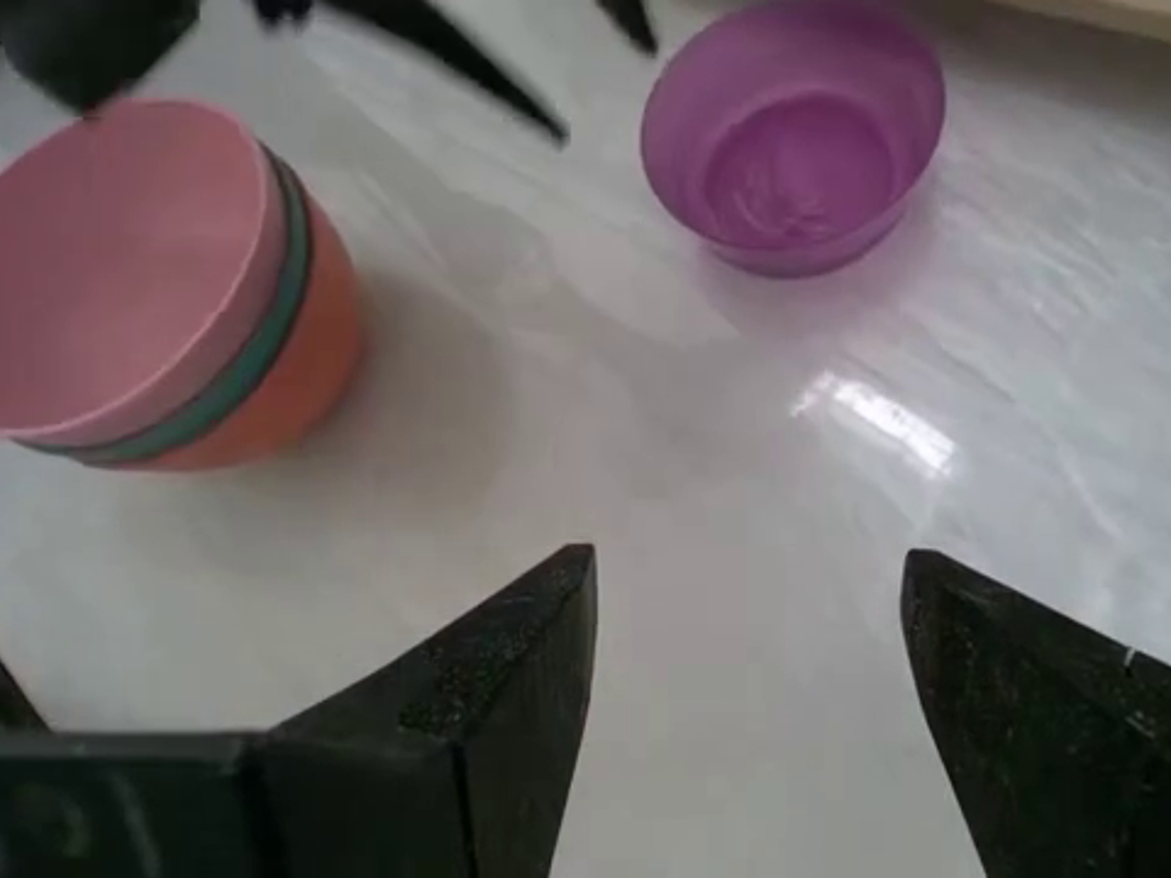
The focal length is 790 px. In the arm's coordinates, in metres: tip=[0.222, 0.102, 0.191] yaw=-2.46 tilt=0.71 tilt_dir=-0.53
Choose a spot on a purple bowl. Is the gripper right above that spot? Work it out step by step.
Purple bowl: pixel (796, 106)
Spot straight below the gripper: (857, 642)
Error right in the image: about -0.012 m
Error up in the image: about 0.230 m
Image right, in the arm's axes = (cos(yaw), sin(yaw)) = (cos(-2.46), sin(-2.46)) = (-0.777, -0.630)
Image up, in the arm's axes = (-sin(yaw), cos(yaw)) = (0.630, -0.777)
Move = error right * image right + error up * image up = -0.012 * (-0.777, -0.630) + 0.230 * (0.630, -0.777) = (0.154, -0.171) m
Target = tip + move = (0.222, 0.102) + (0.154, -0.171) = (0.376, -0.069) m
Length of the move = sqrt(0.154^2 + (-0.171)^2) = 0.230 m
Lined up (within 0.02 m)? 0.230 >= 0.02, so no
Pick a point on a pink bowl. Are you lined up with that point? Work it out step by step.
Pink bowl: pixel (101, 281)
Spot straight below the gripper: (857, 642)
Error right in the image: about -0.302 m
Error up in the image: about 0.147 m
Image right, in the arm's axes = (cos(yaw), sin(yaw)) = (cos(-2.46), sin(-2.46)) = (-0.777, -0.630)
Image up, in the arm's axes = (-sin(yaw), cos(yaw)) = (0.630, -0.777)
Move = error right * image right + error up * image up = -0.302 * (-0.777, -0.630) + 0.147 * (0.630, -0.777) = (0.327, 0.076) m
Target = tip + move = (0.222, 0.102) + (0.327, 0.076) = (0.549, 0.178) m
Length of the move = sqrt(0.327^2 + 0.076^2) = 0.336 m
Lined up (within 0.02 m)? 0.336 >= 0.02, so no
